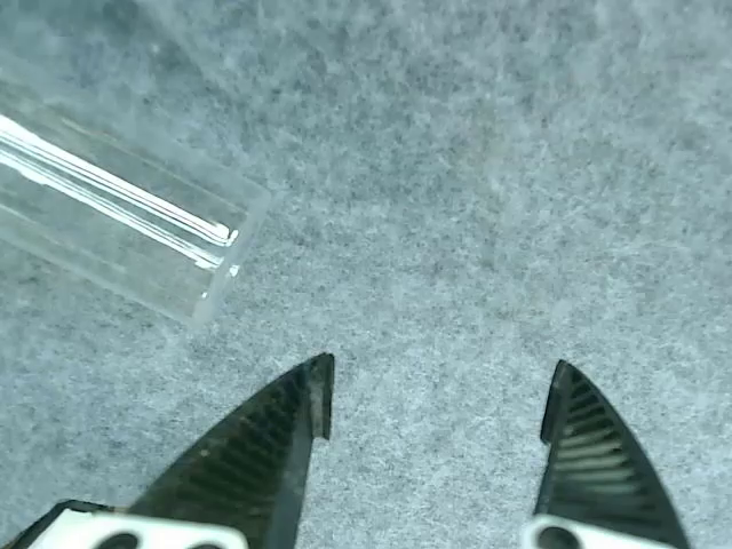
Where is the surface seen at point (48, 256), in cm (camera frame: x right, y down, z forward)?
(-10.0, -0.6, 15.7)

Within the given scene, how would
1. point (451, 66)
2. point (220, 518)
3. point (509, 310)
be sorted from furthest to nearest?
1. point (509, 310)
2. point (451, 66)
3. point (220, 518)

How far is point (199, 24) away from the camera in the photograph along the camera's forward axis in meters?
0.137

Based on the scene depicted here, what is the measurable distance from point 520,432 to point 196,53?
16.0cm

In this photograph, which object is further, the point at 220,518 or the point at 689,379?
the point at 689,379

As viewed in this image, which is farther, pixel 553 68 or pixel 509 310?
pixel 509 310

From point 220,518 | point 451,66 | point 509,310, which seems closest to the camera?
point 220,518

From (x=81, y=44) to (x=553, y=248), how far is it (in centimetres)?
14.6

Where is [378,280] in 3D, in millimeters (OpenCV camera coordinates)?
(0, 2, 164)

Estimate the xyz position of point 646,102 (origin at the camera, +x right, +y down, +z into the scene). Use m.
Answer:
(0.076, -0.049, 0.148)

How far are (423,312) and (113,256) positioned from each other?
0.098m

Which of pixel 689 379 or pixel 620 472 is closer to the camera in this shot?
pixel 620 472

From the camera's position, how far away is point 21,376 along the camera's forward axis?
0.170 m

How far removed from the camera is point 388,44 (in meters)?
0.140

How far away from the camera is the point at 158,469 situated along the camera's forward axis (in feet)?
0.603

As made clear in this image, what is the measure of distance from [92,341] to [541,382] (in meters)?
0.150

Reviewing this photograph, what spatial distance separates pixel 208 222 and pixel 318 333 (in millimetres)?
49

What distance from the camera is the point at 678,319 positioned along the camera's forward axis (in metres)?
0.171

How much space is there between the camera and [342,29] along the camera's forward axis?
0.456 ft

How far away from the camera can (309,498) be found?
19.2cm

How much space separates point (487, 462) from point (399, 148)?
11.7cm

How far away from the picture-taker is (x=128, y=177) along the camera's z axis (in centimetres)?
15.0

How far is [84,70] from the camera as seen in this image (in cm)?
14.0
